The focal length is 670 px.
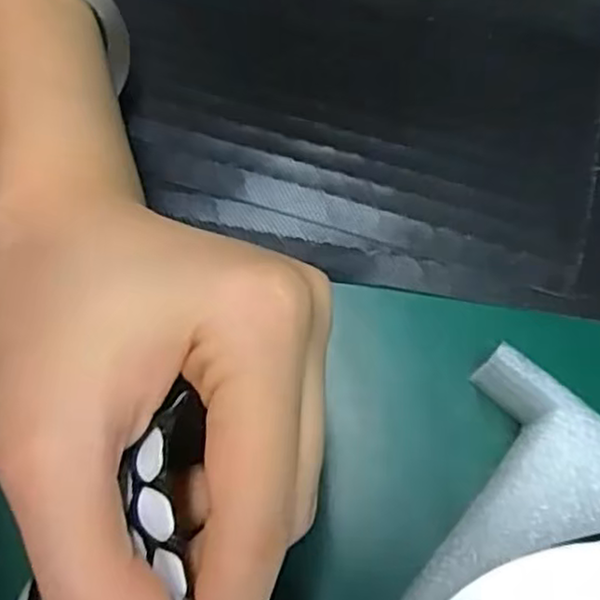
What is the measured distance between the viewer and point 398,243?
9.71 inches

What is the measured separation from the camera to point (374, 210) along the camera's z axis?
9.73 inches

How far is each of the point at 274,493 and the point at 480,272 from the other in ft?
0.497

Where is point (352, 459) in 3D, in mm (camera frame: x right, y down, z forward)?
(20, 57, 252)

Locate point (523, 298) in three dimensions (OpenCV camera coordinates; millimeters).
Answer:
(84, -1, 245)

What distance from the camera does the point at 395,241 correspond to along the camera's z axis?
0.809 feet

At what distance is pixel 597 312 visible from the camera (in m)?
0.242

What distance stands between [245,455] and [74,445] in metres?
0.029

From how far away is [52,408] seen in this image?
0.393ft

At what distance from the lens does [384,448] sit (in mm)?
251

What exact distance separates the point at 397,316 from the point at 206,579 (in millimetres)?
146

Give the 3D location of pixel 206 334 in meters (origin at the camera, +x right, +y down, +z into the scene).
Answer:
(-0.016, 0.005, 0.119)

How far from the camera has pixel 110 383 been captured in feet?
0.398

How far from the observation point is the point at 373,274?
24.9cm

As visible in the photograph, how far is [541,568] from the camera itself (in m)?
0.105
